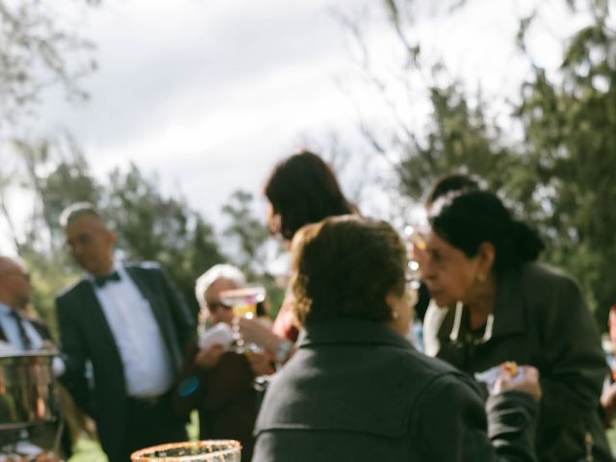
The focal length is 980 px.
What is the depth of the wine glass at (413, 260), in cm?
343.4
